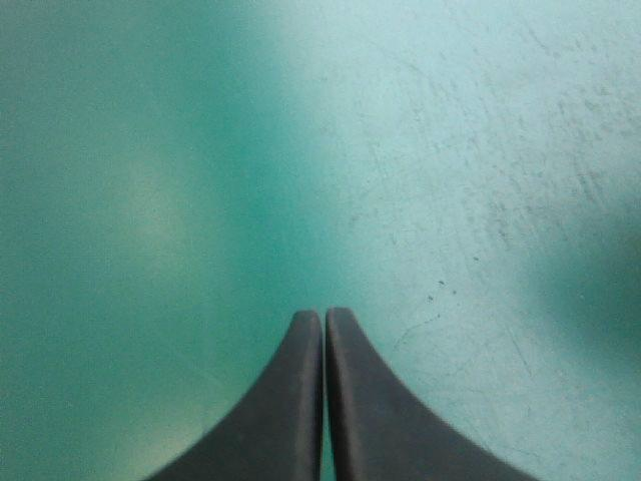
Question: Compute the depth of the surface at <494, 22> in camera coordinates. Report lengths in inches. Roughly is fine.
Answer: I'd say 17 inches.

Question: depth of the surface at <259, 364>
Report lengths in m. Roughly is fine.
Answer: About 0.35 metres.

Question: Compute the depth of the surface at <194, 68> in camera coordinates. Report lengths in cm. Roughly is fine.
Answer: I'd estimate 46 centimetres.

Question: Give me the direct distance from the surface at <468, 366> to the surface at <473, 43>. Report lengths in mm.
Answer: The distance is about 266 millimetres.

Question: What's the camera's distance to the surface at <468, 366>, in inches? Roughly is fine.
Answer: 13 inches or so.

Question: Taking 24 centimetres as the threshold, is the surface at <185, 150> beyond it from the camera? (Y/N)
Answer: Y

